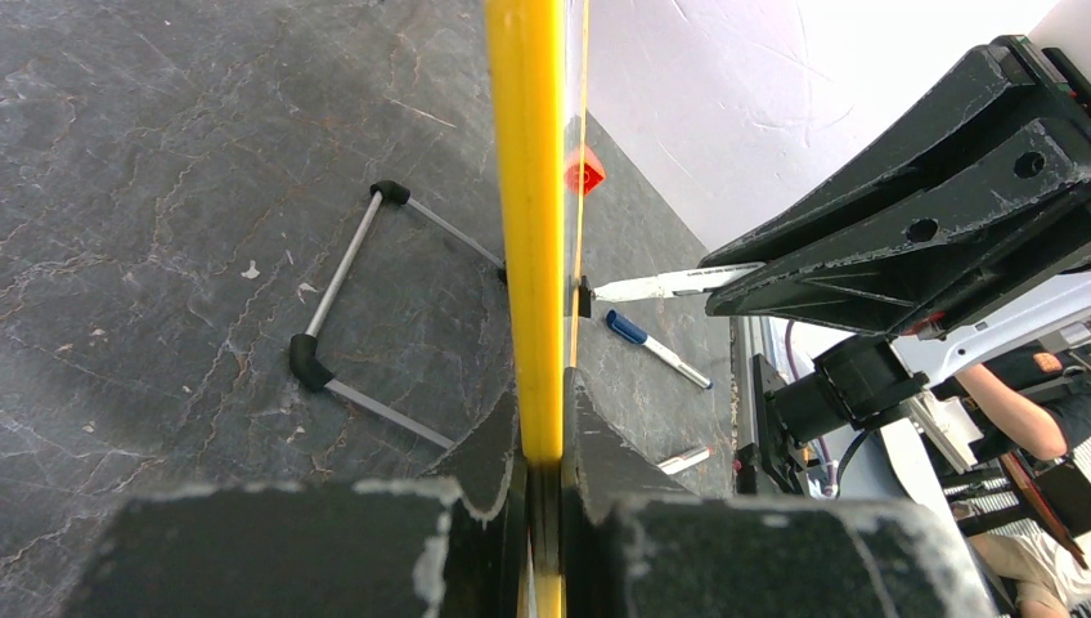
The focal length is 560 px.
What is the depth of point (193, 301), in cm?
21.7
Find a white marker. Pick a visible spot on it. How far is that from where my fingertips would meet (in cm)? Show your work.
Where the fingertips would meet: pixel (546, 380), depth ≈ 14.9 cm
White marker: pixel (687, 282), depth ≈ 22.4 cm
Ahead = object depth − fingertip depth = 22.4 − 14.9 = 7.5 cm
Right of the fingertips ≈ 5.5 cm
Down from the fingertips ≈ -3.0 cm
Total distance = √(ahead² + right² + down²) = √(7.5² + 5.5² + (-3.0)²) = 9.8 cm
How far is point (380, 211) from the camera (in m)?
0.328
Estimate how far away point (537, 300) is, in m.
0.069
